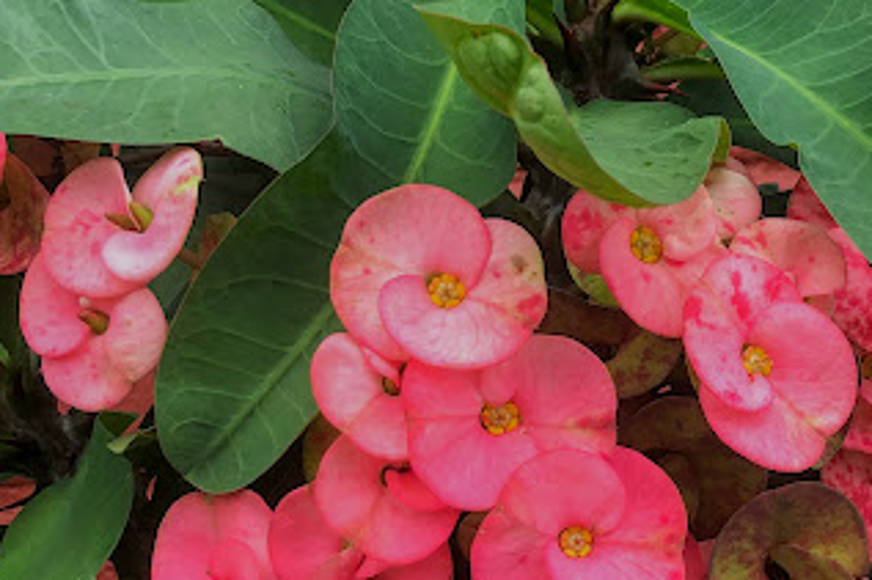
<question>What's the camera depth reading for the pink flower seen at <584, 540>?</question>
<answer>0.559 m</answer>
